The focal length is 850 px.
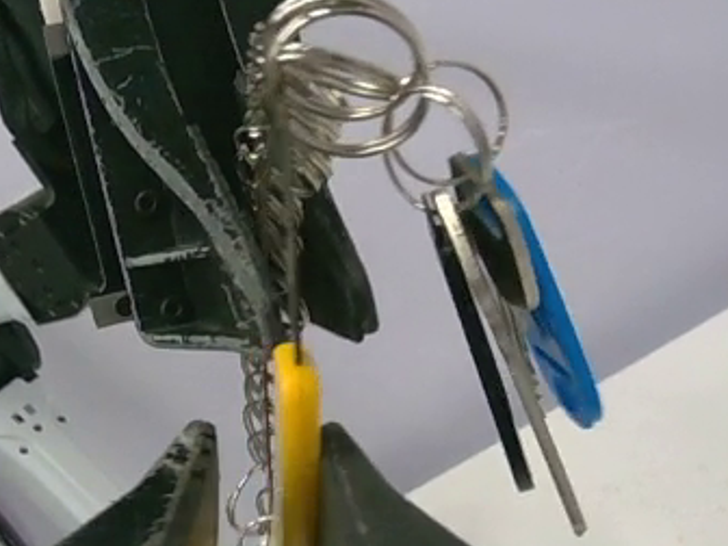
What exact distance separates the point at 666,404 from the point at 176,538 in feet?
2.374

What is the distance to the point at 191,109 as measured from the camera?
237 millimetres

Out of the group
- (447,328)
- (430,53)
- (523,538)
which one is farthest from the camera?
(447,328)

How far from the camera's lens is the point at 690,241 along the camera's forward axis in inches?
35.25

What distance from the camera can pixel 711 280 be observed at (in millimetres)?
907

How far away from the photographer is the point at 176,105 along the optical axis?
21.4 cm

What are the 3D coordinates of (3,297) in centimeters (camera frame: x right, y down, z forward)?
(-18.9, 1.3, 42.5)

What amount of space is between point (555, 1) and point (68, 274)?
616mm

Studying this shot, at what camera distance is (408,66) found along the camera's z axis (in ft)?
2.683

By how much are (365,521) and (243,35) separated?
16.7cm

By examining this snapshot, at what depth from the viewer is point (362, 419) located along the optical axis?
34.64 inches

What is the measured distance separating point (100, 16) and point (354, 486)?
162mm

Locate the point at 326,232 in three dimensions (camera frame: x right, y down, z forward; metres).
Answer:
(-0.009, -0.009, 0.185)

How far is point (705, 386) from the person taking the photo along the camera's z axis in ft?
2.452

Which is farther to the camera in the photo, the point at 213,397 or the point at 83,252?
the point at 213,397

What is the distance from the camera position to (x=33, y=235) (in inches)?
14.31

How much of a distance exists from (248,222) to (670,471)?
0.568m

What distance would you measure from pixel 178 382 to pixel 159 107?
66.1 cm

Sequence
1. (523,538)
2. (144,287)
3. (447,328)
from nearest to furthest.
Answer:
(144,287) < (523,538) < (447,328)

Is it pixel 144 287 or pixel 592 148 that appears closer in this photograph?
pixel 144 287

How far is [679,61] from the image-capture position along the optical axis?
0.859 metres

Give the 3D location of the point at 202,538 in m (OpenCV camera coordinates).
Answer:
(-0.023, 0.038, 0.117)

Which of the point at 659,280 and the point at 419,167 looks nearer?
the point at 419,167
